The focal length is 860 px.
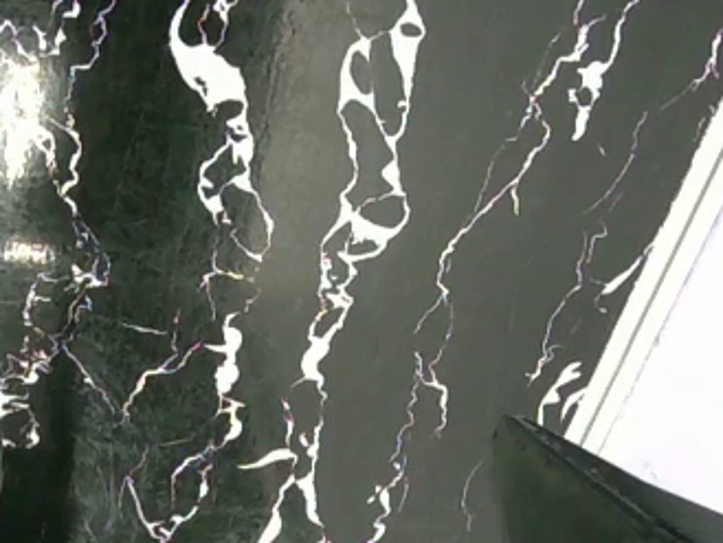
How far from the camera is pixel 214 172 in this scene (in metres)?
0.28

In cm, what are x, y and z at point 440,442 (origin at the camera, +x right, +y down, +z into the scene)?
(3.3, 7.2, 36.6)

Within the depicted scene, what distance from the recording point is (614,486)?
10.8 centimetres

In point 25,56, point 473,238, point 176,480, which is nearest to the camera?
point 25,56

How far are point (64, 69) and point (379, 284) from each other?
13.4 centimetres

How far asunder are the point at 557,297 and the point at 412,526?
12.5 cm

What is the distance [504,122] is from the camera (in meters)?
0.30

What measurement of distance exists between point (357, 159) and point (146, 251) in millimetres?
78

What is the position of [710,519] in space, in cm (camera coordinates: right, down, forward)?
(3.8, 2.8, 9.9)

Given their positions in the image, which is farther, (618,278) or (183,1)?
(618,278)

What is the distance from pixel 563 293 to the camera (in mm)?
344

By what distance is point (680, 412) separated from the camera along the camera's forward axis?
0.38 meters

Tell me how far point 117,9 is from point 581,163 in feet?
0.55

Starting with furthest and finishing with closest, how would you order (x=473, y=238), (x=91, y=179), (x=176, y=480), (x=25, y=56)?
(x=176, y=480)
(x=473, y=238)
(x=91, y=179)
(x=25, y=56)

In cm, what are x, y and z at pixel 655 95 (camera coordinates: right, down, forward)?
(10.0, -6.0, 31.2)

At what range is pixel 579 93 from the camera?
30.4 cm

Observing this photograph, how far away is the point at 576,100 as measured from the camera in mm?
305

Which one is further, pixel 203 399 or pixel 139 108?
pixel 203 399

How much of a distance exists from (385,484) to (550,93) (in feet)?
0.57

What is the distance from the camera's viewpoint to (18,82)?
9.95 inches

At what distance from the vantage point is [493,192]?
314mm

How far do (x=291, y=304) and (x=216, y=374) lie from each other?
0.132ft
